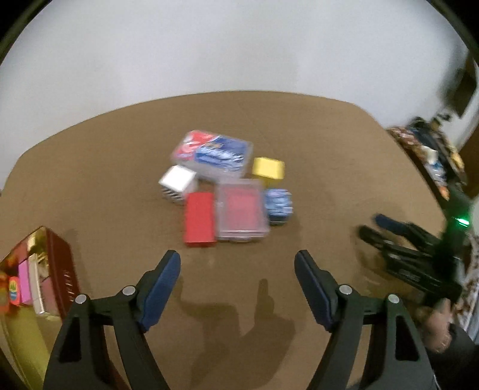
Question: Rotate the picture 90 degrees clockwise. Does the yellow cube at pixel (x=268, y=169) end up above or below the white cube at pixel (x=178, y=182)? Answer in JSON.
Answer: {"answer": "below"}

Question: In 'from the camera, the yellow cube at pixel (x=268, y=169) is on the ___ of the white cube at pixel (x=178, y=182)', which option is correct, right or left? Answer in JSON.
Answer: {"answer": "right"}

